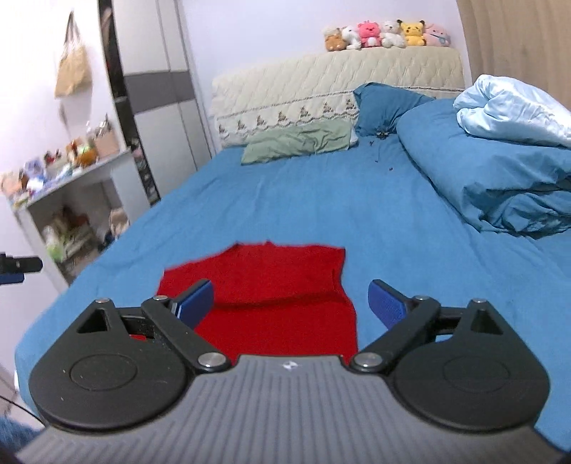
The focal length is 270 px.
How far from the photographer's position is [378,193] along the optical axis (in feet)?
2.752

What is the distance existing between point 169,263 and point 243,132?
4.073 ft

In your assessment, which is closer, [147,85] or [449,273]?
[449,273]

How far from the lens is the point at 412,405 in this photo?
41mm

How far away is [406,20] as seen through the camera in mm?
1285

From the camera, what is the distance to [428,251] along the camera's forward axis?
53.2 centimetres

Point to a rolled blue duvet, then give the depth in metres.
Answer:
[500, 171], 0.468 metres

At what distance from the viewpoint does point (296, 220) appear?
0.801 meters

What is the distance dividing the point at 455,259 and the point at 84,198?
5.299 ft

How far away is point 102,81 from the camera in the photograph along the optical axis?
983 mm

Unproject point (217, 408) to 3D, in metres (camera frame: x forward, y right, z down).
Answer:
(0.043, -0.015, 0.037)

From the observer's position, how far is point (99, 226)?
3.872 ft

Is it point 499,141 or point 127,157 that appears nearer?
point 499,141

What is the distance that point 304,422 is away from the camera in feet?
0.133

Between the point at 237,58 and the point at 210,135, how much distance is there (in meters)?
0.649

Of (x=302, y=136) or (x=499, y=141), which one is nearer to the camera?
(x=499, y=141)

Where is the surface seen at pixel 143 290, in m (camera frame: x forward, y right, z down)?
(0.604, -0.384, 0.166)

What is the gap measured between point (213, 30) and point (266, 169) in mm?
1314
